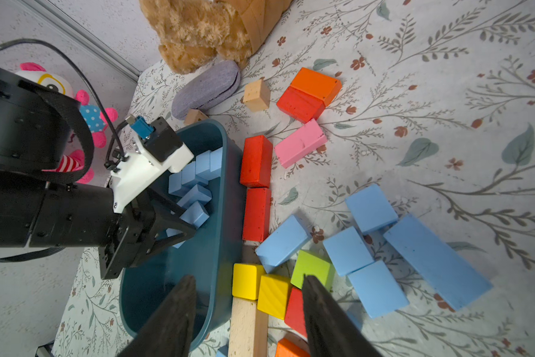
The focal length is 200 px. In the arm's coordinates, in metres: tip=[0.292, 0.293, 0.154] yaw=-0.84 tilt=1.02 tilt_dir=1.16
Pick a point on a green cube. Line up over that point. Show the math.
Green cube: pixel (310, 264)
Going straight down, the gripper lands at: (330, 279)
Error right in the image ≈ -0.008 m
Error up in the image ≈ 0.012 m
Image right, in the arm's axes = (cos(yaw), sin(yaw)) = (cos(-0.84), sin(-0.84)) = (0.667, -0.745)
Image up, in the arm's axes = (-sin(yaw), cos(yaw)) = (0.745, 0.667)
Move = error right * image right + error up * image up = -0.008 * (0.667, -0.745) + 0.012 * (0.745, 0.667) = (0.004, 0.014) m
New position = tip + move = (0.292, 0.293) + (0.004, 0.014) = (0.296, 0.307) m
Length of the move = sqrt(0.004^2 + 0.014^2) = 0.015 m
Lined up before the move (within 0.02 m)? 0.015 < 0.02, so yes
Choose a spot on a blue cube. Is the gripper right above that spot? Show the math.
Blue cube: pixel (374, 215)
Going straight down, the gripper lands at: (330, 279)
Error right in the image ≈ 0.051 m
Error up in the image ≈ 0.048 m
Image right, in the arm's axes = (cos(yaw), sin(yaw)) = (cos(-0.84), sin(-0.84)) = (0.667, -0.745)
Image up, in the arm's axes = (-sin(yaw), cos(yaw)) = (0.745, 0.667)
Move = error right * image right + error up * image up = 0.051 * (0.667, -0.745) + 0.048 * (0.745, 0.667) = (0.070, -0.006) m
New position = tip + move = (0.292, 0.293) + (0.070, -0.006) = (0.362, 0.287) m
Length of the move = sqrt(0.070^2 + (-0.006)^2) = 0.070 m
Lined up (within 0.02 m)? 0.070 >= 0.02, so no
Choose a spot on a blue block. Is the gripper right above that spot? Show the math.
Blue block: pixel (446, 271)
Going straight down, the gripper lands at: (330, 279)
Error right in the image ≈ 0.087 m
Error up in the image ≈ 0.008 m
Image right, in the arm's axes = (cos(yaw), sin(yaw)) = (cos(-0.84), sin(-0.84)) = (0.667, -0.745)
Image up, in the arm's axes = (-sin(yaw), cos(yaw)) = (0.745, 0.667)
Move = error right * image right + error up * image up = 0.087 * (0.667, -0.745) + 0.008 * (0.745, 0.667) = (0.064, -0.059) m
New position = tip + move = (0.292, 0.293) + (0.064, -0.059) = (0.356, 0.234) m
Length of the move = sqrt(0.064^2 + (-0.059)^2) = 0.087 m
Lined up (within 0.02 m)? 0.087 >= 0.02, so no
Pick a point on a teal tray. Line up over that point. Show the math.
Teal tray: pixel (206, 257)
Going straight down, the gripper lands at: (330, 279)
Error right in the image ≈ -0.166 m
Error up in the image ≈ 0.024 m
Image right, in the arm's axes = (cos(yaw), sin(yaw)) = (cos(-0.84), sin(-0.84)) = (0.667, -0.745)
Image up, in the arm's axes = (-sin(yaw), cos(yaw)) = (0.745, 0.667)
Move = error right * image right + error up * image up = -0.166 * (0.667, -0.745) + 0.024 * (0.745, 0.667) = (-0.093, 0.140) m
New position = tip + move = (0.292, 0.293) + (-0.093, 0.140) = (0.199, 0.433) m
Length of the move = sqrt((-0.093)^2 + 0.140^2) = 0.168 m
Lined up before the move (within 0.02 m)? 0.168 >= 0.02, so no
